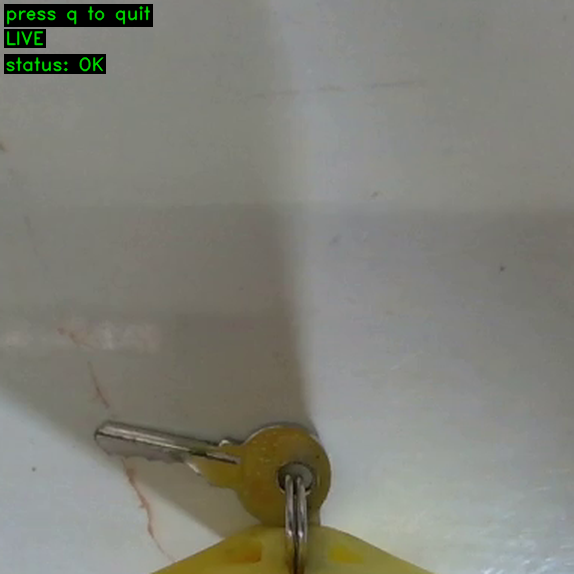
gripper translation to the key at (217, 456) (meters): 0.012 left, 0.020 up, 0.001 back
